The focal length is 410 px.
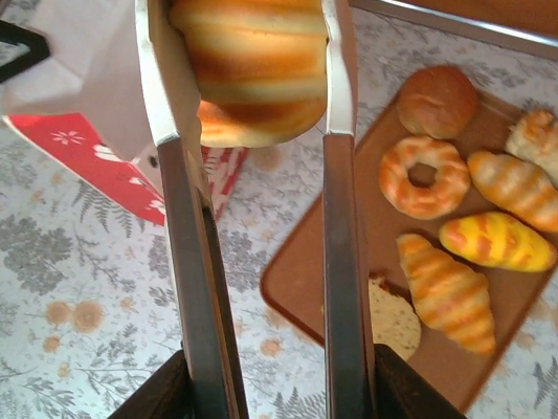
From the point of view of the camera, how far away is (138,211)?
1.593 feet

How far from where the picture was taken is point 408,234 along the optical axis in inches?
18.66

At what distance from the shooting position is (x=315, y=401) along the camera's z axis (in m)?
0.446

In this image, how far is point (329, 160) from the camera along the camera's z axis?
94mm

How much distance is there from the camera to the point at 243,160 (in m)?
0.529

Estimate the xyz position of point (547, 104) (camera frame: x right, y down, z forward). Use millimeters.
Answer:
(344, -135, 531)

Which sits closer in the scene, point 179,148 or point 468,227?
point 179,148

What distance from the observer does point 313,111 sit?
13.8cm

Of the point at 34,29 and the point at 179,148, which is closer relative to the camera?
the point at 179,148

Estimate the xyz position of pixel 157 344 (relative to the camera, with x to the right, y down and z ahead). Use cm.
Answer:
(-14.6, 16.2, 48.1)

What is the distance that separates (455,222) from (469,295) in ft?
0.288

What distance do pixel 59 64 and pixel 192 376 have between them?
0.312 m

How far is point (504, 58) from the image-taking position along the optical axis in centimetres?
55.8

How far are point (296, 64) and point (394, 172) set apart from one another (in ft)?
1.276

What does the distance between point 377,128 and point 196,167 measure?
18.56 inches

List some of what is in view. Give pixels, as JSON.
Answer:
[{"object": "ring", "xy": [423, 174]}]

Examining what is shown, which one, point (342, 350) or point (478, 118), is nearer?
point (342, 350)

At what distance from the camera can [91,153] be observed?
1.084 feet
